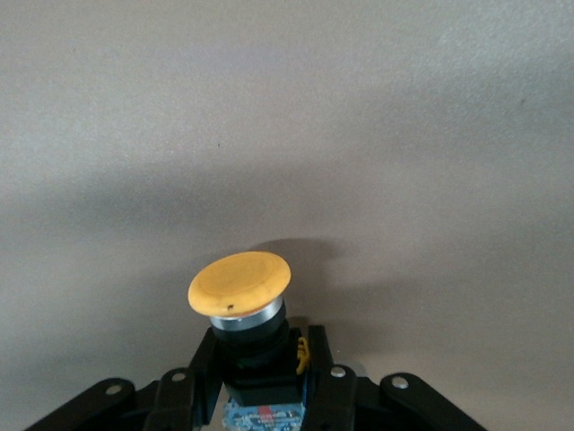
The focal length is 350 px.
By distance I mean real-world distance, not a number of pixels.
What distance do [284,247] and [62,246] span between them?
113 millimetres

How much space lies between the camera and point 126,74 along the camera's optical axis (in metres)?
0.148

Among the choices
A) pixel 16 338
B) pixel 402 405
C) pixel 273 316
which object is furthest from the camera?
pixel 16 338

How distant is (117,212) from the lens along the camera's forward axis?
6.46 inches

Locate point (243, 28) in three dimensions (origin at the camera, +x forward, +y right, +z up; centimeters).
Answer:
(13.7, -1.8, 7.5)

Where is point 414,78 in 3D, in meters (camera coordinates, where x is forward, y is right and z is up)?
(0.135, 0.049, 0.054)

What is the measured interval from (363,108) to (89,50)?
11.9 centimetres

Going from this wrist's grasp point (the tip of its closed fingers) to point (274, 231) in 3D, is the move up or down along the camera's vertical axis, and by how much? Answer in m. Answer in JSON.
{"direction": "up", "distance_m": 0.053}

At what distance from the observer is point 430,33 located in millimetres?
130

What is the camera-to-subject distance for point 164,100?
14.8 centimetres

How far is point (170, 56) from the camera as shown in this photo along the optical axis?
0.143 m

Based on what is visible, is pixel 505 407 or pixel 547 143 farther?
pixel 505 407

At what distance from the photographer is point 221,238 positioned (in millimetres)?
161

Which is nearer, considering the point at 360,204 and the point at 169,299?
the point at 360,204

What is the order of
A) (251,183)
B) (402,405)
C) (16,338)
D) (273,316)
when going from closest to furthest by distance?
(402,405) → (273,316) → (251,183) → (16,338)

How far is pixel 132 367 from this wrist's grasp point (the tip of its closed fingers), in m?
0.080

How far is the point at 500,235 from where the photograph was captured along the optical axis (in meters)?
0.145

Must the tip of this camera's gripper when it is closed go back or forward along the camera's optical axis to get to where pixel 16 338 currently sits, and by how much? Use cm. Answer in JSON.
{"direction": "forward", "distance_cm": 2.7}

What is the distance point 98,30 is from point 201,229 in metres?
0.094

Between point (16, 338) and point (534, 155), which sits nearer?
point (534, 155)

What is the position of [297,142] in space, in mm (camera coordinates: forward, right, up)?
(145, 3, 31)

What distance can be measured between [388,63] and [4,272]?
21.3 cm

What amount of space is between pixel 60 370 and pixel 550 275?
0.252m

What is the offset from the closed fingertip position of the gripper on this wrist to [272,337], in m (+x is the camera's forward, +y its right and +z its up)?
(-0.032, 0.004, 0.014)

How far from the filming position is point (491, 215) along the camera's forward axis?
0.144 metres

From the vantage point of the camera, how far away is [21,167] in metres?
0.165

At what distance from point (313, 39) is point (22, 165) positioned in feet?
0.482
